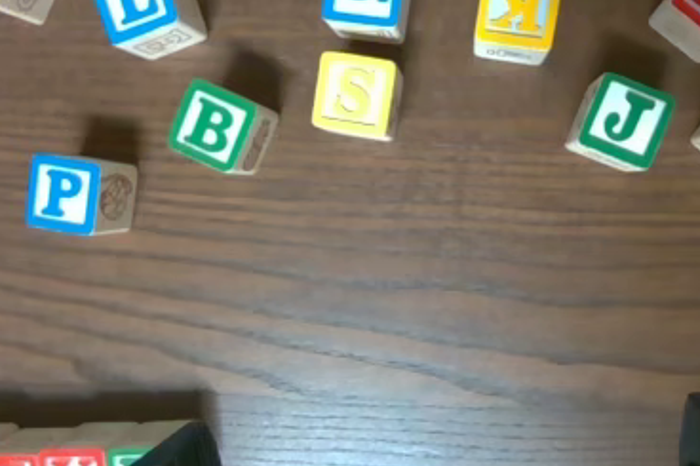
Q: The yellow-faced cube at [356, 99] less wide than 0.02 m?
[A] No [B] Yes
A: [A]
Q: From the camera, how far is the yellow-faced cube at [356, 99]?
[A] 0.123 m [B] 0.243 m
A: [B]
